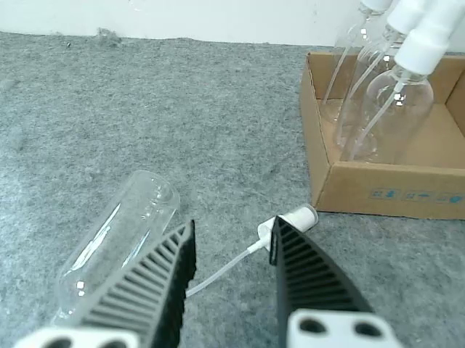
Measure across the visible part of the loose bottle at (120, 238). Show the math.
Actual span ≈ 12.9 cm
Edge pixels: (59, 323), (164, 179)
Span in pixels = √((164 - 59)² + (323 - 179)²) = 178 px
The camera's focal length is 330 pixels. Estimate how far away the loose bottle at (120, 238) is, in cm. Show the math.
Depth = focal length × actual span / span in pixels = 330 × 12.9 / 178 = 23.9 cm
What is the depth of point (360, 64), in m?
0.262
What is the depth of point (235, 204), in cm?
26.9
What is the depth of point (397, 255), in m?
0.237
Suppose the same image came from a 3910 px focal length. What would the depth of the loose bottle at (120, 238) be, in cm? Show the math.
Depth = focal length × actual span / span in pixels = 3910 × 12.9 / 178 = 283.4 cm
